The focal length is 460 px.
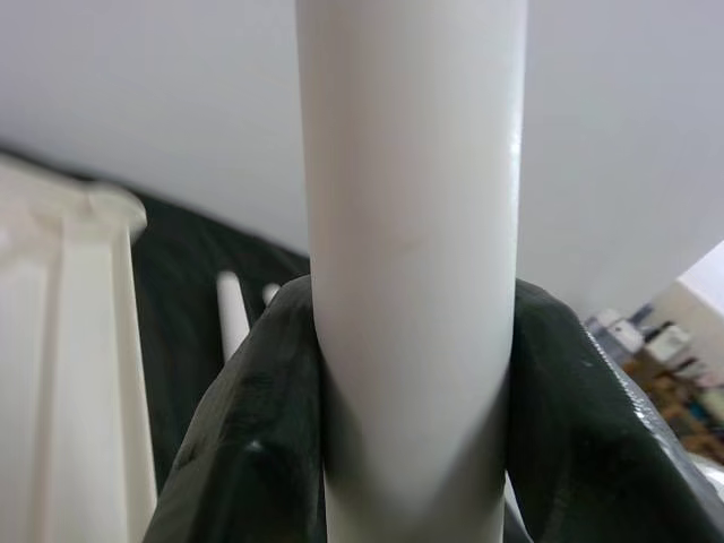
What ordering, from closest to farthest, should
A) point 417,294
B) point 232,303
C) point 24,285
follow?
1. point 417,294
2. point 24,285
3. point 232,303

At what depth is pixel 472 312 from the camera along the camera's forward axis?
0.204 ft

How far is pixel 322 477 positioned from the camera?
7.1 centimetres

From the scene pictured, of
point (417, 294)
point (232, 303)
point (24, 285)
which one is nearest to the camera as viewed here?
point (417, 294)

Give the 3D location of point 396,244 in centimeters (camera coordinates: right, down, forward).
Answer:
(0.4, -0.3, 6.0)

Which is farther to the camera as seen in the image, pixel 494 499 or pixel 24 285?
pixel 24 285

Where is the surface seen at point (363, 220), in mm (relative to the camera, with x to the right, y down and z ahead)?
(0, -7, 61)

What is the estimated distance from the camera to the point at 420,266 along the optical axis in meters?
0.060

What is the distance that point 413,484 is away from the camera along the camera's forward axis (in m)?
0.066

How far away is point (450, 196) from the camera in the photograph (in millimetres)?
60

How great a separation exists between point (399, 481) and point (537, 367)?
0.026 metres

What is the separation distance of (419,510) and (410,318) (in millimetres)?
30

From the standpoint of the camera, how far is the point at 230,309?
0.456 metres

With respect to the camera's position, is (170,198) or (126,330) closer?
(126,330)

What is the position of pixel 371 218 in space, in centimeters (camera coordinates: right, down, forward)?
(0.1, -0.7, 6.0)

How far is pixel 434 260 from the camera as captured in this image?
0.060 m

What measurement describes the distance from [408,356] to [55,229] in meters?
0.389

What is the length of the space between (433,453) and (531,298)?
28 mm

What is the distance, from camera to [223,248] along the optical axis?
531mm

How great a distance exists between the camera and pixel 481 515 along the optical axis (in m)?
0.070

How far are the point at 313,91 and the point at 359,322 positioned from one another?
3.2 cm
